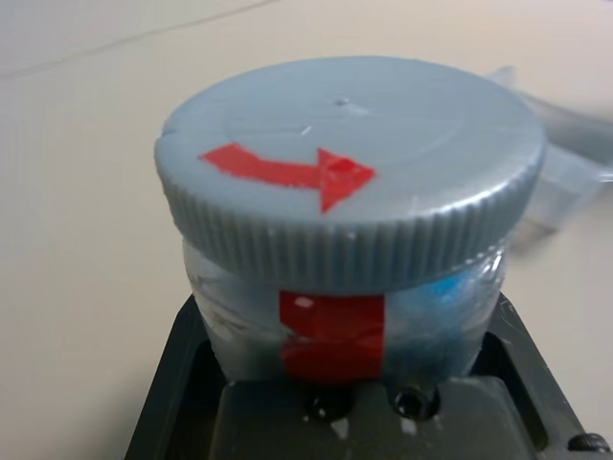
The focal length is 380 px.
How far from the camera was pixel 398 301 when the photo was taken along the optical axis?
61mm

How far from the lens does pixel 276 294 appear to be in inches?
2.38

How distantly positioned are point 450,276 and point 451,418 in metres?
0.022

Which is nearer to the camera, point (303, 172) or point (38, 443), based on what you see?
point (303, 172)

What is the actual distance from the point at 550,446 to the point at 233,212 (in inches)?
2.50

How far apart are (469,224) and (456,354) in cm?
3.0

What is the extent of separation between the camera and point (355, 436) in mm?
56

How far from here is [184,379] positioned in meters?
0.077

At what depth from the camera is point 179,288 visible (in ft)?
0.641

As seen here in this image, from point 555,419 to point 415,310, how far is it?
0.108 ft

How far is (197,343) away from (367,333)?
41 millimetres

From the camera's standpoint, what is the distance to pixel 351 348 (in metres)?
0.063

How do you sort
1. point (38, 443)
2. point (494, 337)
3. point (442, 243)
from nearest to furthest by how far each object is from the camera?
1. point (442, 243)
2. point (494, 337)
3. point (38, 443)

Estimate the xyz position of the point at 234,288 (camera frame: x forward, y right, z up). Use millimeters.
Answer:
(63, -12, -10)

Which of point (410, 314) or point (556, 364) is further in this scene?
point (556, 364)

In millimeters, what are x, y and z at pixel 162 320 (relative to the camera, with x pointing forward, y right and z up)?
(182, -70, -43)

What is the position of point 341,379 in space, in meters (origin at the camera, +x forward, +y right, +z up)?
(0.066, 0.006, -0.026)

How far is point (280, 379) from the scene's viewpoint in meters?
0.068

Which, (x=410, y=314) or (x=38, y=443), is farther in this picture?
(x=38, y=443)

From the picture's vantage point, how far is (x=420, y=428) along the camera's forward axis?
2.22 inches

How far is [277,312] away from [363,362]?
0.017 metres

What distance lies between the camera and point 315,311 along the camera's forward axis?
6.0 centimetres

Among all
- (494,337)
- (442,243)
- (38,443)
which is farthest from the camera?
(38,443)
